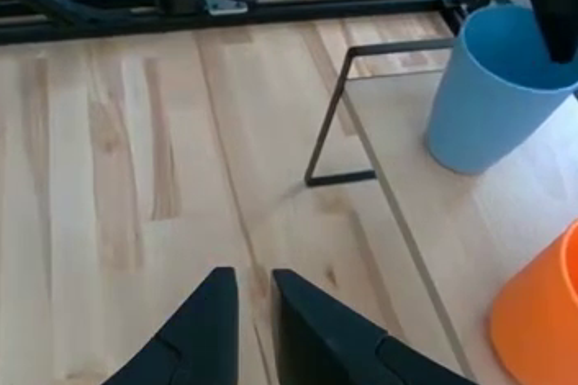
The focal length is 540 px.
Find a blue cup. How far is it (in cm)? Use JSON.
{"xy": [503, 89], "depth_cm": 31.2}
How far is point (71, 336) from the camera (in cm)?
46.5
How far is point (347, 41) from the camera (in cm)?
70.1
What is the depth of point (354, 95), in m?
0.44
